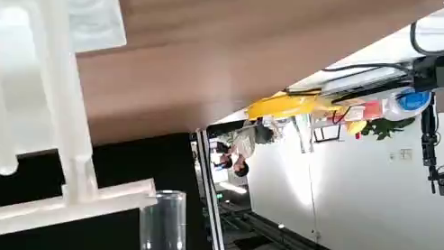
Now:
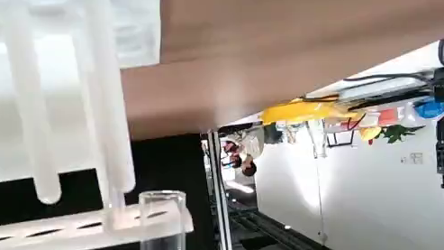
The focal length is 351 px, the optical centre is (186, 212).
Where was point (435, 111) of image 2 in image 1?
[417, 103]
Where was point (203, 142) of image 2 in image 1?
[193, 143]
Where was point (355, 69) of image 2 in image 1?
[332, 57]
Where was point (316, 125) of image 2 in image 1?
[303, 121]
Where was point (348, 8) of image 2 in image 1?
out of view
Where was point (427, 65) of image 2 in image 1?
[406, 55]
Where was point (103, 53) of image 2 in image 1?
[55, 22]
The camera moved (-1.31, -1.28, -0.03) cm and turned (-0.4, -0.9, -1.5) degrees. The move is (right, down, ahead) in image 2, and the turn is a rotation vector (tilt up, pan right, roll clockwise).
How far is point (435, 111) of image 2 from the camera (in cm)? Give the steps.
Same point in image 1: (417, 103)
Lens distortion: small
Without the rotation = (417, 103) rotated by (0.4, 0.9, 1.5) degrees = (428, 105)
Parallax in x = 428 - 435 = -7 px, too small to triangulate
Depth by eye ~ 77.4 cm
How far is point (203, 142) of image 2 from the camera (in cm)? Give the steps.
Same point in image 1: (193, 143)
Lens distortion: small
Without the rotation = (193, 143) rotated by (0.4, 0.9, 1.5) degrees = (200, 141)
Parallax in x = 200 - 203 = -3 px, too small to triangulate
Depth by eye ~ 140.8 cm
